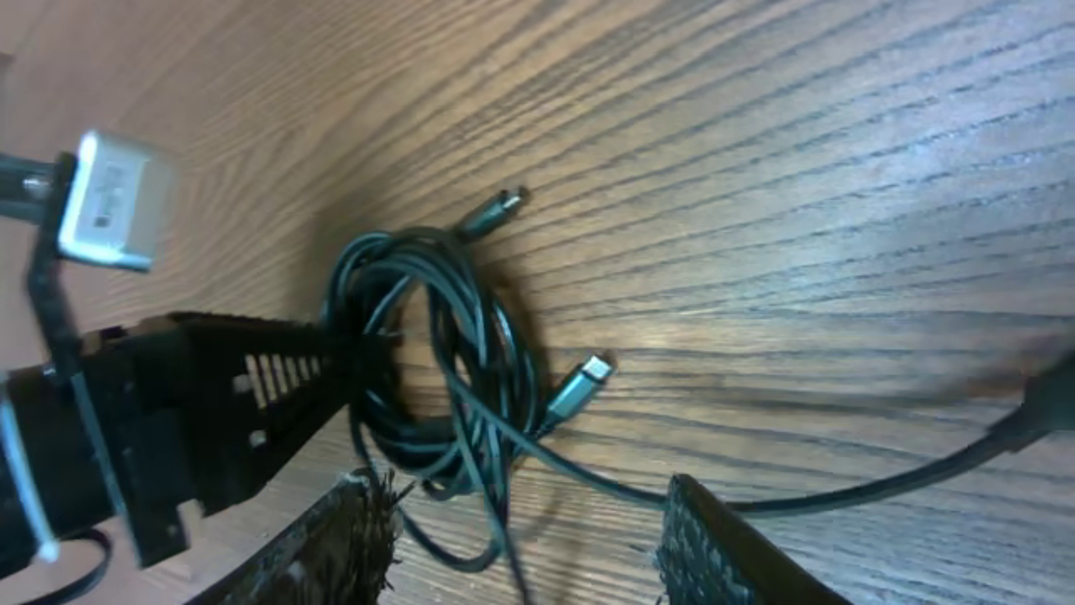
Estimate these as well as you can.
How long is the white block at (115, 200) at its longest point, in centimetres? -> About 4.1 centimetres.
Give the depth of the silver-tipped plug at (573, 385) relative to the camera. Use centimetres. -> 19.0 centimetres or so.
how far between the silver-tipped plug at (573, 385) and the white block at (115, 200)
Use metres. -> Roughly 0.159 metres in a straight line.
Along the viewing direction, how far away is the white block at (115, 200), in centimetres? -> Around 17.0 centimetres.
